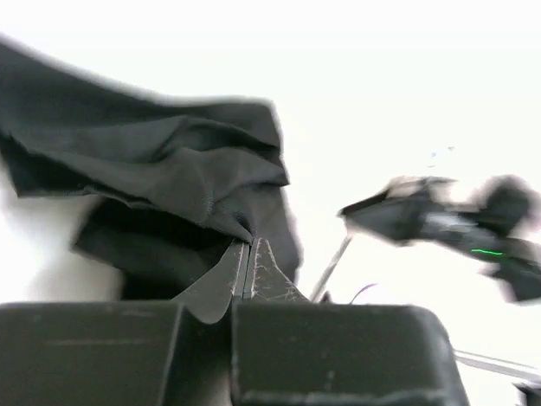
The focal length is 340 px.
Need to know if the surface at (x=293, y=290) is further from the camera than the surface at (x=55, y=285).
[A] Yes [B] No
B
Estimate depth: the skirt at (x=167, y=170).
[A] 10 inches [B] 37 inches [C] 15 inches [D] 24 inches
A
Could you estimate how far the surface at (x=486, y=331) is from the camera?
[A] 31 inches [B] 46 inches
A
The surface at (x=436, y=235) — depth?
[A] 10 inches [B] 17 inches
B
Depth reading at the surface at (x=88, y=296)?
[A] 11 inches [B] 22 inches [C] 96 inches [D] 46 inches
A
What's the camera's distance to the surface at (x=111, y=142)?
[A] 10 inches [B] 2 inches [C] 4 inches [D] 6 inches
A
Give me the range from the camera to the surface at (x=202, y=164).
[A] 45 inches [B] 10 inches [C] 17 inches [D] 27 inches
B
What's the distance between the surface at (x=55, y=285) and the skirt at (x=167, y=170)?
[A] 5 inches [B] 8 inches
A
